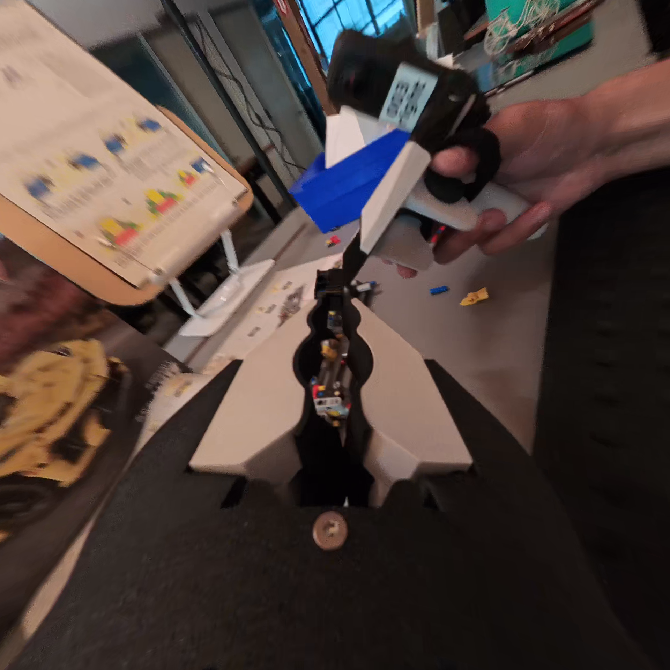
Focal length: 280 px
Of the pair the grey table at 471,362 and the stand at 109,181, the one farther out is the stand.
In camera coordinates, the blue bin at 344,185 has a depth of forty-eight centimetres.
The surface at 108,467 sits thirty-five centimetres from the camera.
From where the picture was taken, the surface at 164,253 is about forty-five centimetres away.
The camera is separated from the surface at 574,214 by twenty-three centimetres.
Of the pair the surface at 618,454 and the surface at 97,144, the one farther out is the surface at 97,144.
